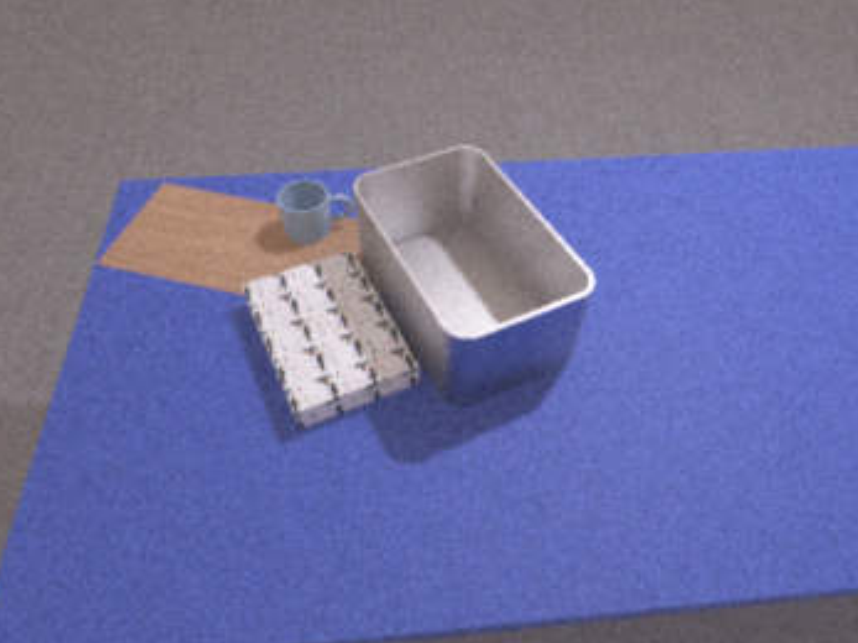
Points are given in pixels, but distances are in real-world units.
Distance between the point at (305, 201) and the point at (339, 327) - 30 cm
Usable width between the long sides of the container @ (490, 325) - 20 cm
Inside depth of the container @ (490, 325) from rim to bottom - 14 cm
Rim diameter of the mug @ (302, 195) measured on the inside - 8 cm
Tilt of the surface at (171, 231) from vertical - 90 deg
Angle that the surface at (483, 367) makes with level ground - 90 deg
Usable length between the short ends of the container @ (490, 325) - 33 cm
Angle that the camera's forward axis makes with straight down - 40 deg
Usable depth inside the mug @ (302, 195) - 7 cm
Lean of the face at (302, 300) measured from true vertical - 90 deg
